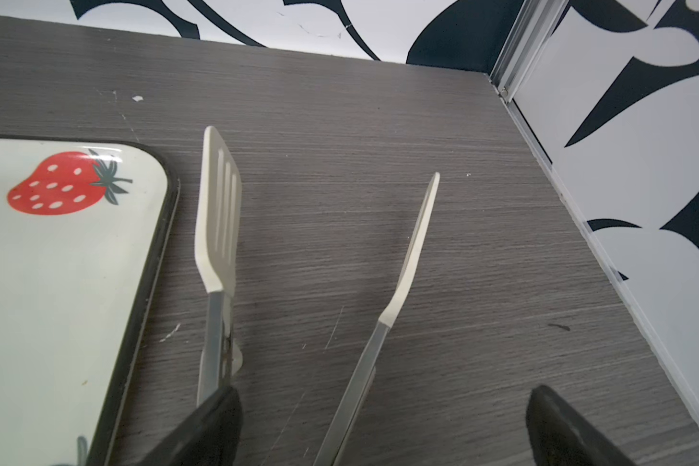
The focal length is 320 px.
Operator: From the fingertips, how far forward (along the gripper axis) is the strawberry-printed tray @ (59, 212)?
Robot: 12.7cm
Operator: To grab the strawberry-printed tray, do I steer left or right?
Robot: left
